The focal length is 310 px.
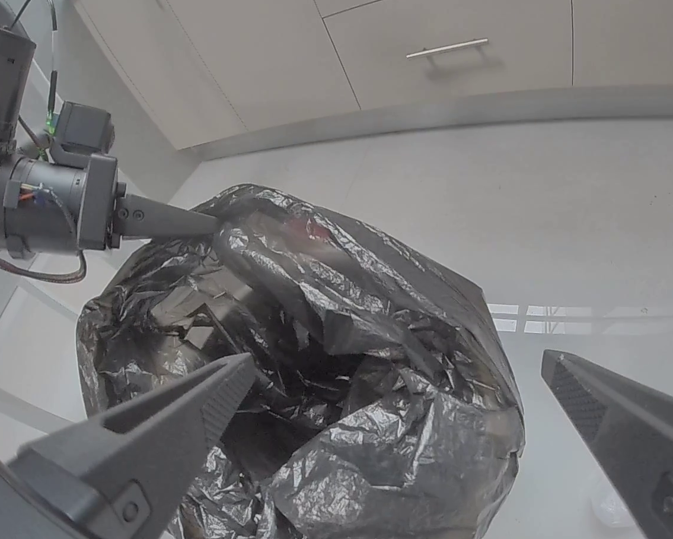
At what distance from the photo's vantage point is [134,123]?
35.28 inches

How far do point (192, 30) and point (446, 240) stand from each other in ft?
2.511

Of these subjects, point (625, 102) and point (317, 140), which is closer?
point (625, 102)

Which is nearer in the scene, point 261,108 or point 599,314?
point 599,314

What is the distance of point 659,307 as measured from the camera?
0.274m

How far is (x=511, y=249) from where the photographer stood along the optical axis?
428 mm

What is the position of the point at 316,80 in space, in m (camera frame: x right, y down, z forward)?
(-0.056, -0.414, 0.606)

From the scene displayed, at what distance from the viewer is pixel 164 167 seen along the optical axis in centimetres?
103.3

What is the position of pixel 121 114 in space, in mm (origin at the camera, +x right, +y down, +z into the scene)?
(-743, -468, 851)

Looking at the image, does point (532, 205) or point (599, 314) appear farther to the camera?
point (532, 205)

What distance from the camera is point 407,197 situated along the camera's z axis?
0.584 m

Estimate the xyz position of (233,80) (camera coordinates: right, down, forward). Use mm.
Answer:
(-283, -466, 685)

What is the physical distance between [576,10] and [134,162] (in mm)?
1263

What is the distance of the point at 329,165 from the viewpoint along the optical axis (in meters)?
0.764

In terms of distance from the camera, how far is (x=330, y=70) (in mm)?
569

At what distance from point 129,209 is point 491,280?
0.437 metres

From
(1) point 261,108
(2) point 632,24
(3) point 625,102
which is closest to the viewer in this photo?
(2) point 632,24

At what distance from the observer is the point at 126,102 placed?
2.796 feet

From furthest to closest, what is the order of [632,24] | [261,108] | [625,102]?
[261,108] > [625,102] > [632,24]

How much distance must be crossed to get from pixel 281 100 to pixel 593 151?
2.364ft

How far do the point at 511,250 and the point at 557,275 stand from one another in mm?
81

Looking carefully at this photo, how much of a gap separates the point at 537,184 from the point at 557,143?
0.127m

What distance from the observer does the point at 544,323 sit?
35.4 centimetres
